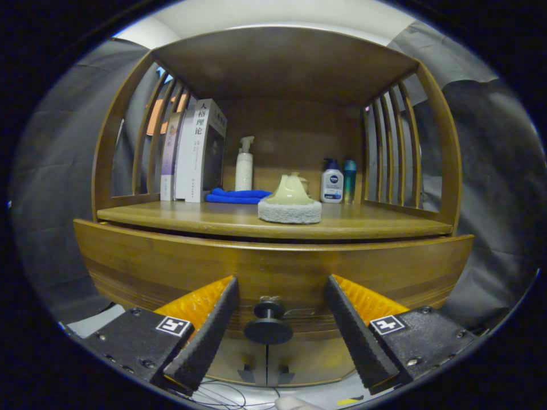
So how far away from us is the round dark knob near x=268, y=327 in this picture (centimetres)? 10.2
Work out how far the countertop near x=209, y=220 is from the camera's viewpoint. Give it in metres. 0.186
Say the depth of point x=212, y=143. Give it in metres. 0.396
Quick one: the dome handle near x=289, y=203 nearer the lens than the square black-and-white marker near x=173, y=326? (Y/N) N
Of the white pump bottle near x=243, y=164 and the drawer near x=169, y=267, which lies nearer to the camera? drawer
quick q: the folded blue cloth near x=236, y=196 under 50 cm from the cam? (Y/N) Y
